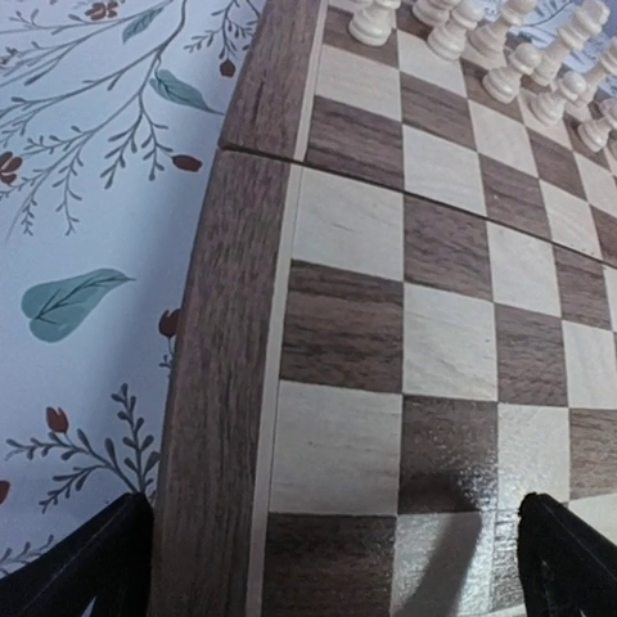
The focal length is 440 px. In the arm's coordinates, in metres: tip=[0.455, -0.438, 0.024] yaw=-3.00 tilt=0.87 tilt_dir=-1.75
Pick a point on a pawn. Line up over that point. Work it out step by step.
Pawn: at (501, 82)
Where the gripper would land: (335, 524)
Gap right in the picture ≈ 0.069 m
Gap up in the picture ≈ 0.158 m
Picture right, in the arm's axes = (cos(yaw), sin(yaw)) = (cos(-3.00), sin(-3.00)) = (-0.990, -0.141)
Picture up, in the arm's axes = (-sin(yaw), cos(yaw)) = (0.141, -0.990)
Move = gap right * picture right + gap up * picture up = 0.069 * (-0.990, -0.141) + 0.158 * (0.141, -0.990) = (-0.046, -0.166) m
New position = tip + move = (0.455, -0.438) + (-0.046, -0.166) = (0.409, -0.604) m
Distance to move = sqrt((-0.046)^2 + (-0.166)^2) = 0.172 m
Already lined up (within 0.02 m)? 0.172 >= 0.02, so no
